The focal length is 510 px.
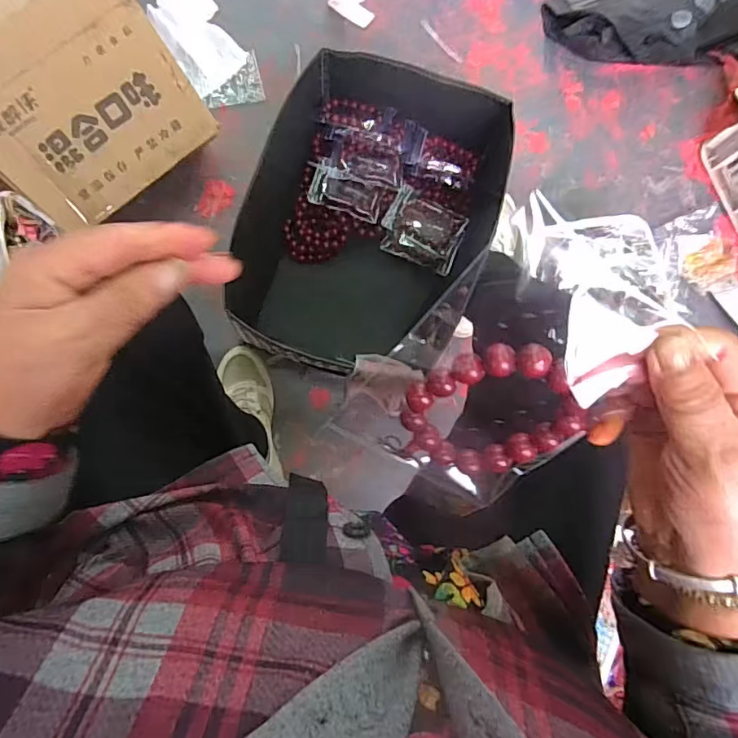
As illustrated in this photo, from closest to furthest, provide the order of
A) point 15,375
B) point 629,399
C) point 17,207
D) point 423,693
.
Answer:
point 15,375, point 423,693, point 629,399, point 17,207

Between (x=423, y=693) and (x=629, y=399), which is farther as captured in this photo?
(x=629, y=399)

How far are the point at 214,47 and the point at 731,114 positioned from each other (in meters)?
0.932

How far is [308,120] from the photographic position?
773 mm

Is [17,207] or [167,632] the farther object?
[17,207]

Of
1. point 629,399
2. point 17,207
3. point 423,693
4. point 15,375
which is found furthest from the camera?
point 17,207

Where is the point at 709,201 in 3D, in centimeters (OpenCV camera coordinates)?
(57.7, -29.2, 93.0)

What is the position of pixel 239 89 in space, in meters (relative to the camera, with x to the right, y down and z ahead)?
(-0.235, -0.494, 0.860)

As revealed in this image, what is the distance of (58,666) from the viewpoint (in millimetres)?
190

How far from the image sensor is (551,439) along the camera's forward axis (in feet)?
0.870

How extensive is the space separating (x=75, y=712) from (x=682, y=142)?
1.144 metres

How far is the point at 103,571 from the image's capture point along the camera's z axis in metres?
0.332

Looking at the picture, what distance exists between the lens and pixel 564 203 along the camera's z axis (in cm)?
92.1

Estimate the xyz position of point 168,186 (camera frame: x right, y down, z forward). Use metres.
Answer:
(-0.346, -0.312, 0.821)

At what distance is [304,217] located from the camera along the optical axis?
0.806 metres

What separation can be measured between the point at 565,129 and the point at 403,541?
2.730 ft

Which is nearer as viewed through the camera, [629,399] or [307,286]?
[629,399]

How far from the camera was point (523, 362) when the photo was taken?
23.6cm

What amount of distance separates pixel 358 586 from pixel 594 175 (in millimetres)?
894

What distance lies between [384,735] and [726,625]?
0.166 meters

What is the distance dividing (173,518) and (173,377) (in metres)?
0.121

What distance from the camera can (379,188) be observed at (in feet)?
2.646

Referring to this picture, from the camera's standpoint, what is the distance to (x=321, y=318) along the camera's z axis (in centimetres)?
81.3
